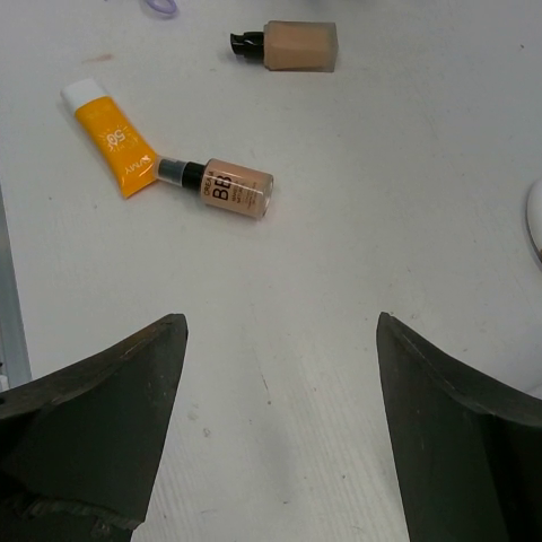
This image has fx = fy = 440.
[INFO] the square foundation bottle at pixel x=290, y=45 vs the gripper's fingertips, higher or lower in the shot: Higher.
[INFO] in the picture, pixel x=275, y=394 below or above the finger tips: Below.
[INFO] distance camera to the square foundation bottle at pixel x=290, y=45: 40.8 cm.
